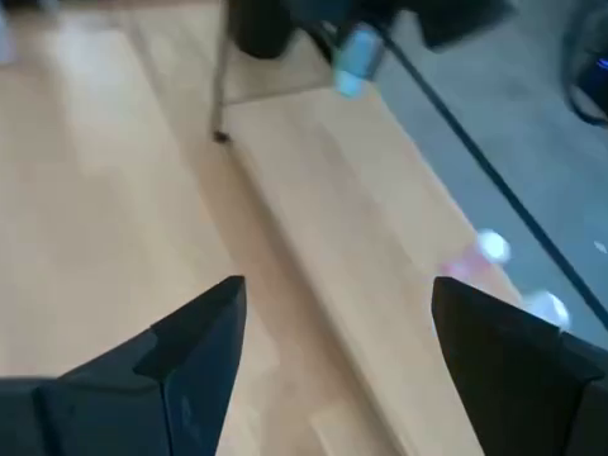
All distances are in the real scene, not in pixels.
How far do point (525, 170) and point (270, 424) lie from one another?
1982mm

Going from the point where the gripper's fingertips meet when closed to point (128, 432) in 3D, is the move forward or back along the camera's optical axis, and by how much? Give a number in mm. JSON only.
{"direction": "back", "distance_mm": 60}

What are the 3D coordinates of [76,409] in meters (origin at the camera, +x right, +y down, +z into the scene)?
(-0.022, 0.018, 0.039)

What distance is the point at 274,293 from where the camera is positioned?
38.7cm

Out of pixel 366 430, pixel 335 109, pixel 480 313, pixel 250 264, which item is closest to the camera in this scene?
pixel 480 313

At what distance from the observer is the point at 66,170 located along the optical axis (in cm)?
38.4

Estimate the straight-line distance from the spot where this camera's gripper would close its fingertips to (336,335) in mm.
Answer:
248

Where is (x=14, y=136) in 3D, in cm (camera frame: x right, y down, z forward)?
(-27.5, -8.7, 38.4)

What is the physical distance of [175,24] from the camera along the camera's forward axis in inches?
20.22

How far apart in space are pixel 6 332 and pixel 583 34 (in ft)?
11.31

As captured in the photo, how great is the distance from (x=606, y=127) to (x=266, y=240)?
2.66 m

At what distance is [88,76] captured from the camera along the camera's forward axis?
0.44m

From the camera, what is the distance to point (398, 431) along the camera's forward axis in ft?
1.04

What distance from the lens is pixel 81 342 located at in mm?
321

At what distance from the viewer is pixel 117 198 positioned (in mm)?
386

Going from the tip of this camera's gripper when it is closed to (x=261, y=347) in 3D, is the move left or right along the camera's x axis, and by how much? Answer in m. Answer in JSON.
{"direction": "left", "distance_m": 0.046}

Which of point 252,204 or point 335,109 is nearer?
point 252,204

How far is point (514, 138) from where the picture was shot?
6.674 ft

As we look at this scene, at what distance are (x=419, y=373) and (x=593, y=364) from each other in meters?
0.30

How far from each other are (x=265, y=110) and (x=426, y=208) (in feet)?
0.64

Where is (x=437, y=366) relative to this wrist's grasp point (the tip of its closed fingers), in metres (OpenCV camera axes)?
(0.104, 0.099, 0.239)

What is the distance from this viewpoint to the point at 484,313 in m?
0.08

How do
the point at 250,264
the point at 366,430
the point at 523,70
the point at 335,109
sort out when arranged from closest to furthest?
the point at 366,430
the point at 250,264
the point at 335,109
the point at 523,70

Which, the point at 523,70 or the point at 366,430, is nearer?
the point at 366,430

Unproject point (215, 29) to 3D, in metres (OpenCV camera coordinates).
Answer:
(-0.114, -0.258, 0.530)

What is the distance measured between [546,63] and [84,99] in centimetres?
275.3

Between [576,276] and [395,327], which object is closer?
[395,327]
